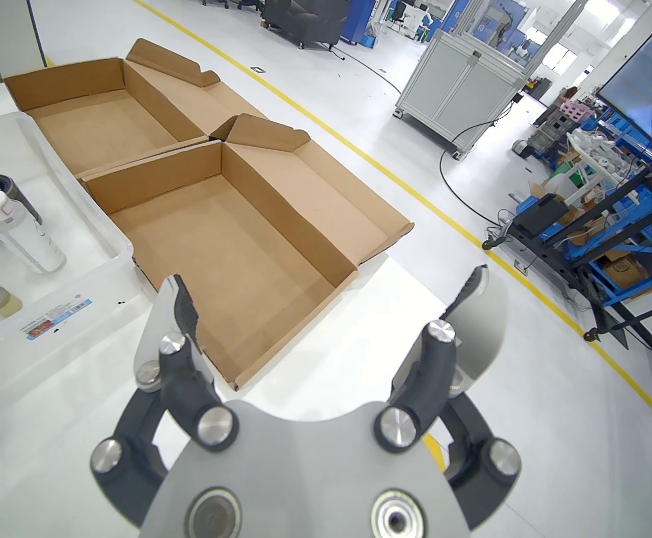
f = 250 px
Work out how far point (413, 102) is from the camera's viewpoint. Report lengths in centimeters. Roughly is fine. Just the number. 262
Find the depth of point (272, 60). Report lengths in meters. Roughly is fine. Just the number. 2.52
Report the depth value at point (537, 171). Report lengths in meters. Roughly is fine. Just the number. 3.57
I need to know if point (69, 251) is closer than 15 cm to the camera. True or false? false
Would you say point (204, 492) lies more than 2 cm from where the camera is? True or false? true
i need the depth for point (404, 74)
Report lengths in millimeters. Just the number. 4222
